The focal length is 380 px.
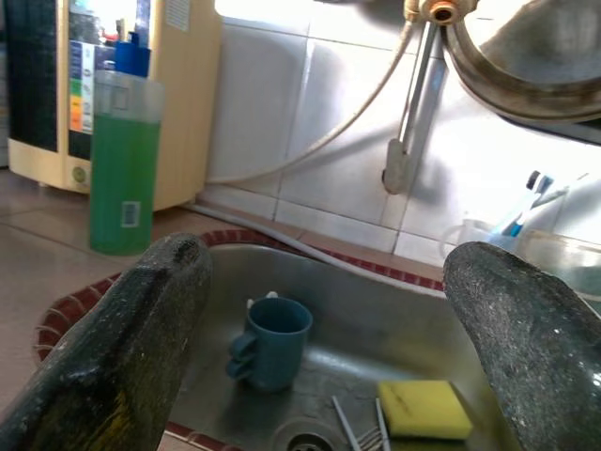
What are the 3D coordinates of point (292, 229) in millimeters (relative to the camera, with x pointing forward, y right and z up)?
(581, -16, -11)

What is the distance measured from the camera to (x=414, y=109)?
19.55 inches

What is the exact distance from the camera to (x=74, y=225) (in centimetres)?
42.2

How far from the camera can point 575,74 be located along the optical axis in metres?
0.399

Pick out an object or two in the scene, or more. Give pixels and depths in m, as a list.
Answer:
- green soap bottle (124, 155): 0.353 m

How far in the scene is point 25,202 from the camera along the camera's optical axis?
45.7 cm

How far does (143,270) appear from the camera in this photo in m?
0.075

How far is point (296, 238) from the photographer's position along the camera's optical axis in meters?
0.549

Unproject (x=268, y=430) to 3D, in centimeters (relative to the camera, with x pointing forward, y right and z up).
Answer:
(41.2, -3.9, -23.0)

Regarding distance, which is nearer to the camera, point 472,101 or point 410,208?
point 472,101

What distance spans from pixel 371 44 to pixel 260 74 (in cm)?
16.6

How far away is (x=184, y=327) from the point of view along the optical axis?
83mm

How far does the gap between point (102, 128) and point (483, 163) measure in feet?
1.517

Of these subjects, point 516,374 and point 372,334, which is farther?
point 372,334

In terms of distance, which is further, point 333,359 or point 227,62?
point 227,62

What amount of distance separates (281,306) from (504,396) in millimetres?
422

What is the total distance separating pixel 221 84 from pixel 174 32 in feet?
0.525

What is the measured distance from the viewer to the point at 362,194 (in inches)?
22.20
